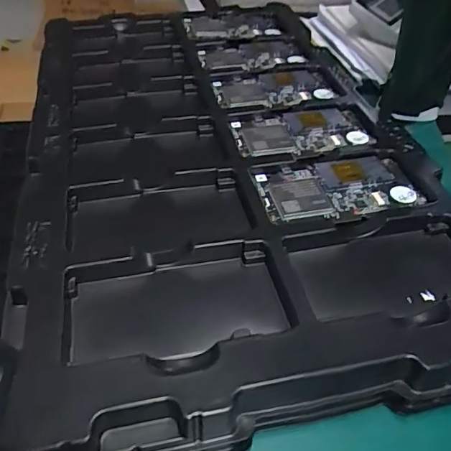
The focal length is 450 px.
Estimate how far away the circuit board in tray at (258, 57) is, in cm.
54.1
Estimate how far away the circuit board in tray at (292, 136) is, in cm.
42.1
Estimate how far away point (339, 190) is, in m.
0.36
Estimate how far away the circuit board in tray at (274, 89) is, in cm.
48.0
